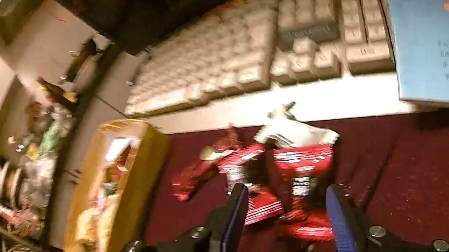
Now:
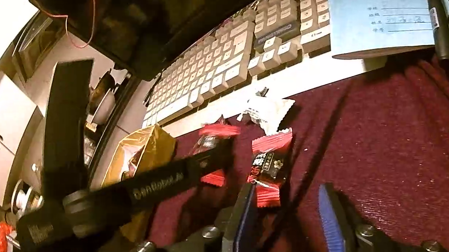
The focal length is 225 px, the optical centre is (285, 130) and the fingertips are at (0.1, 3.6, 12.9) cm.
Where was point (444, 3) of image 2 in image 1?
out of view
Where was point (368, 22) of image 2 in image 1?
[440, 62]
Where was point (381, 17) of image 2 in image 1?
out of view
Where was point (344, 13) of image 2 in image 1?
[411, 43]
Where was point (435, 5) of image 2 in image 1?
out of view
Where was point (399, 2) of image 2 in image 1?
out of view
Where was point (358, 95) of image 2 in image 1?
[408, 141]
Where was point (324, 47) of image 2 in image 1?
[375, 68]
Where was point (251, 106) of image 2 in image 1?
[280, 131]
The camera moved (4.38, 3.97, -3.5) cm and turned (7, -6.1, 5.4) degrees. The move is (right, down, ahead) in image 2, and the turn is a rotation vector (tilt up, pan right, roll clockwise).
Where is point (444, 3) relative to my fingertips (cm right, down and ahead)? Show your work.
Same point in image 1: out of view, so can't triangulate
Depth by eye ≈ 11.3 cm
Right of the camera ≈ 11.7 cm
Down from the camera ≈ -9.4 cm
From the fingertips = (right, down, depth) − fingertips = (11.7, -9.4, 11.3) − (0.1, 3.6, 12.9) = (11.6, -13.0, -1.6) cm
If I closed now, would that point be between the fingertips? no
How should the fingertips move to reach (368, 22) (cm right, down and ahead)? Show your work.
Same point in image 1: (440, 62)
Lens distortion: too large to triangulate
Depth by eye ≈ 14.2 cm
Right of the camera ≈ 6.1 cm
Down from the camera ≈ -8.0 cm
From the fingertips = (right, down, depth) − fingertips = (6.1, -8.0, 14.2) − (0.1, 3.6, 12.9) = (6.0, -11.6, 1.3) cm
If I closed now, would that point be between the fingertips? no
